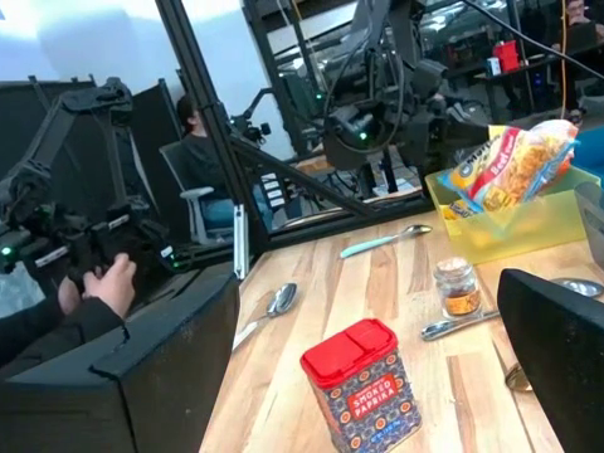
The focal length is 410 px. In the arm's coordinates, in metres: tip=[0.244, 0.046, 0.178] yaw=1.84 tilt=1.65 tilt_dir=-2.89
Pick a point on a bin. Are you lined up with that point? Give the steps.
Bin: pixel (536, 225)
Where the gripper would land if lowered vertically: below the picture
Offset right in the picture ≈ 0.179 m
Offset up in the picture ≈ 0.372 m
Picture right, in the arm's axes = (cos(yaw), sin(yaw)) = (cos(1.84), sin(1.84)) = (-0.266, 0.964)
Picture up, in the arm's axes = (-sin(yaw), cos(yaw)) = (-0.964, -0.266)
Move = offset right × picture right + offset up × picture up = 0.179 × (-0.266, 0.964) + 0.372 × (-0.964, -0.266) = (-0.406, 0.074) m
Goal = tip + move = (0.244, 0.046) + (-0.406, 0.074) = (-0.162, 0.120) m
Length of the move = √((-0.406)² + 0.074²) = 0.413 m
Lined up (within 0.02 m)? 0.413 ≥ 0.02, so no
